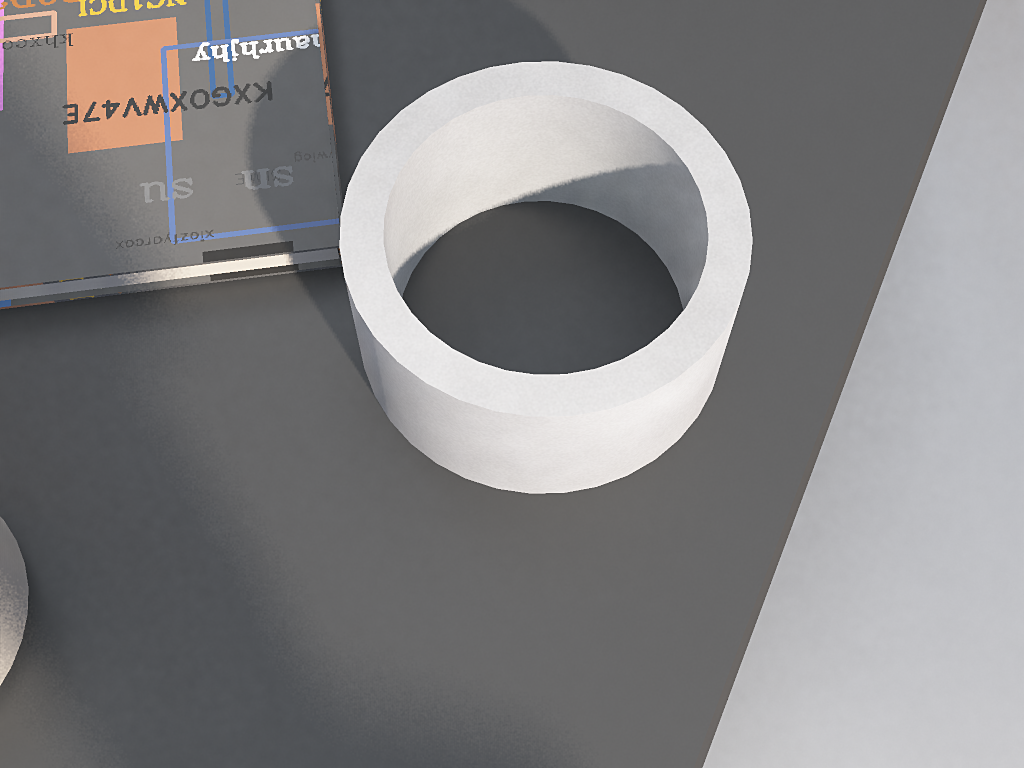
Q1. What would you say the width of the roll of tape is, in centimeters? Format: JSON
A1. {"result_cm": 9.4}

